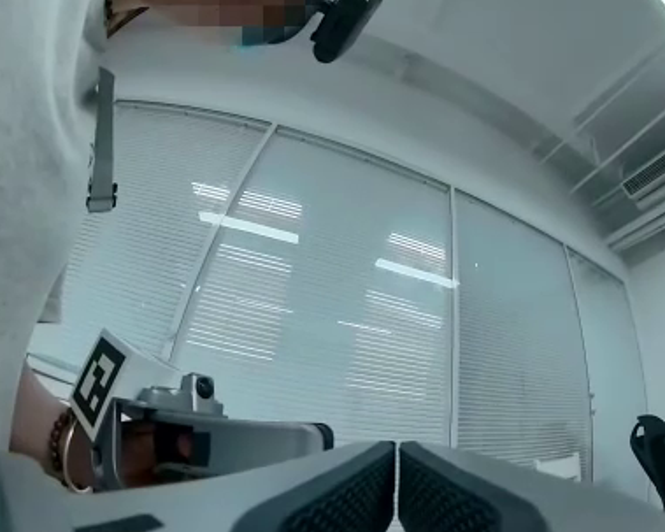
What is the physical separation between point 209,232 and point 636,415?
309.6 centimetres

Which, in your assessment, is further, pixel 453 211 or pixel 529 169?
pixel 529 169

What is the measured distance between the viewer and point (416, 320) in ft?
3.61

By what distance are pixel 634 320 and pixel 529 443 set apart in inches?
81.51

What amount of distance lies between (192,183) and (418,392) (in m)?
1.36

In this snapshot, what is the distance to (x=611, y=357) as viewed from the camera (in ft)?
3.99

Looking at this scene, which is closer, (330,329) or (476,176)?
(330,329)

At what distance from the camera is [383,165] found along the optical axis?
4.981 ft

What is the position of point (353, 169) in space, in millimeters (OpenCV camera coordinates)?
(102, -529, 1462)

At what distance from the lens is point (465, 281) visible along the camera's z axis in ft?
4.05

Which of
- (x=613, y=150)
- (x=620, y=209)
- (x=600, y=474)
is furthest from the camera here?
(x=620, y=209)

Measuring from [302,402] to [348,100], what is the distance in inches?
71.94

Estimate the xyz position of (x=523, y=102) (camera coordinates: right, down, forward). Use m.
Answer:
(1.500, -1.473, 1.768)

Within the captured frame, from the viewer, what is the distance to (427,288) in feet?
3.89

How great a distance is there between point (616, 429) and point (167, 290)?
271.8 centimetres

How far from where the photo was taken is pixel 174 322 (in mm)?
926

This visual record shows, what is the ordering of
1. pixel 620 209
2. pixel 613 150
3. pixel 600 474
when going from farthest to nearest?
pixel 620 209
pixel 613 150
pixel 600 474

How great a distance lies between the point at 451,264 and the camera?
127.7 cm

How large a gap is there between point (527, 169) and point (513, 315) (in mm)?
1575

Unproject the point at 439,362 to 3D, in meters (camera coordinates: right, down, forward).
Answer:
(0.448, 0.409, 1.019)

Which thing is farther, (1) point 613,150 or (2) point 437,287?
(1) point 613,150

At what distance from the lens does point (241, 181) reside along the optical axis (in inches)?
50.14

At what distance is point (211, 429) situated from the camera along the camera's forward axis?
127 mm
